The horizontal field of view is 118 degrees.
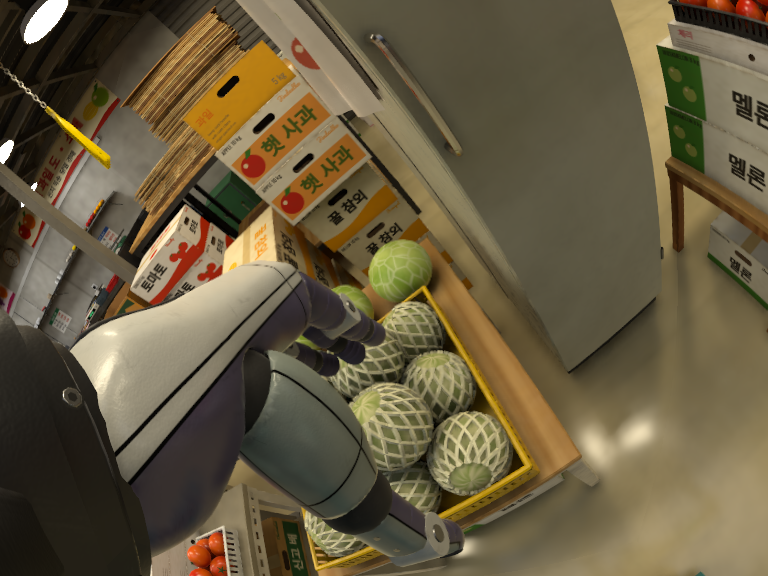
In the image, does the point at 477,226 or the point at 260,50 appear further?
the point at 260,50

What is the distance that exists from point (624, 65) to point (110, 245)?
5.117 metres

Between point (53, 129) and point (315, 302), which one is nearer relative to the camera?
point (315, 302)

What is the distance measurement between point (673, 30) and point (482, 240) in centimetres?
72.9

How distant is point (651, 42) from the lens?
1.742 m

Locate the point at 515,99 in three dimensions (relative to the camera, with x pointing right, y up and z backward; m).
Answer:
(0.204, 0.293, -0.505)

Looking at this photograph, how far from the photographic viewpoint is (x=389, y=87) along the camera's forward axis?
1.482 ft

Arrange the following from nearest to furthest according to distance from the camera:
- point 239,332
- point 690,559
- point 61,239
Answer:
point 239,332 → point 690,559 → point 61,239

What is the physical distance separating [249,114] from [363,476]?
1.097 metres

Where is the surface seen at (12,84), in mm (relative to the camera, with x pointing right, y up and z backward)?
(-2544, 1394, -1359)

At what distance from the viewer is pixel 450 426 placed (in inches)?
22.74

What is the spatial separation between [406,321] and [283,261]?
57.0 cm

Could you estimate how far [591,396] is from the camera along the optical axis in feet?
3.567

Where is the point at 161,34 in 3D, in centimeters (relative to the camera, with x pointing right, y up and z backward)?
(-224.8, 256.1, -269.3)

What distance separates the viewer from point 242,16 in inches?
113.54

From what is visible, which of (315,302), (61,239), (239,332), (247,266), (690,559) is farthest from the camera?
(61,239)

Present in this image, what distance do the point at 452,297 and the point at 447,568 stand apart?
0.950 meters

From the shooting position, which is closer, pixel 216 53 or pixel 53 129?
pixel 216 53

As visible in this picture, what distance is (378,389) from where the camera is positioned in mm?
582

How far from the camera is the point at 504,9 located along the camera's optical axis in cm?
41.1

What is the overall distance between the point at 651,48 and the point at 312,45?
2.757 m

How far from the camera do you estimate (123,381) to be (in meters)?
0.050

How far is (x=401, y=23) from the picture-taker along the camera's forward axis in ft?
1.307
